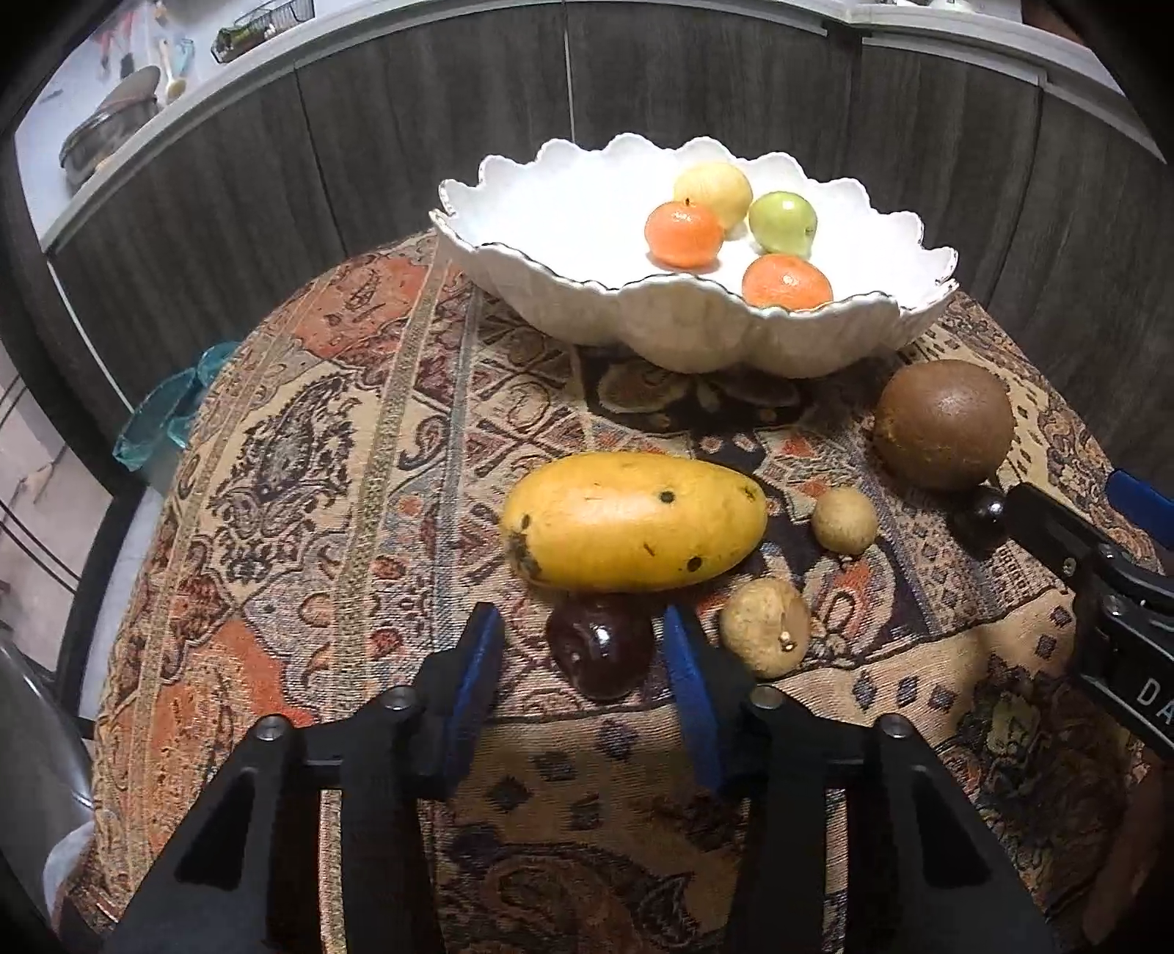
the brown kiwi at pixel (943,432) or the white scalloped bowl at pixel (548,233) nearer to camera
brown kiwi
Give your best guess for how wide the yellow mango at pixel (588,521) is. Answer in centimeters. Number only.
3
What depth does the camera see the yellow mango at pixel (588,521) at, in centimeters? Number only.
10
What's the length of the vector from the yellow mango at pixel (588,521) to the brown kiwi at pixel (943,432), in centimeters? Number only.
12
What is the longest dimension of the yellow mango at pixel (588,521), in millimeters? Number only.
70
